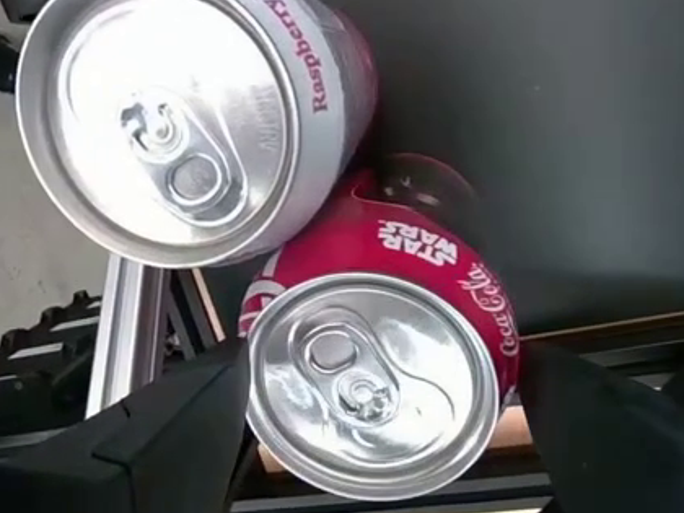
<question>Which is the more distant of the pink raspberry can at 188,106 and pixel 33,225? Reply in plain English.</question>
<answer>Pixel 33,225 is further away.</answer>
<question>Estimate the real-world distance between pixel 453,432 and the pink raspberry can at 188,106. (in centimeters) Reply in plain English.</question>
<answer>8.7 cm or so.</answer>
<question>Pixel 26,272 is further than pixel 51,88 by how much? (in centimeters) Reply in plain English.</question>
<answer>114.5 cm behind.</answer>
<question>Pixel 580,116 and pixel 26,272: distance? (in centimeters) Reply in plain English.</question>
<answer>Approximately 135.1 cm.</answer>
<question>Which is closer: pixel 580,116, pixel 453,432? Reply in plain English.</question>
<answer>I'd say pixel 453,432.</answer>
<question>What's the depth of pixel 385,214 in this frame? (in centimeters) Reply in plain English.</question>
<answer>That's 12.0 cm.</answer>
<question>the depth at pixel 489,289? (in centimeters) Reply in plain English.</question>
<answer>I'd say 11.6 cm.</answer>
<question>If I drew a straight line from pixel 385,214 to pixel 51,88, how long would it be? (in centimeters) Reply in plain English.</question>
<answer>roughly 7.3 cm</answer>
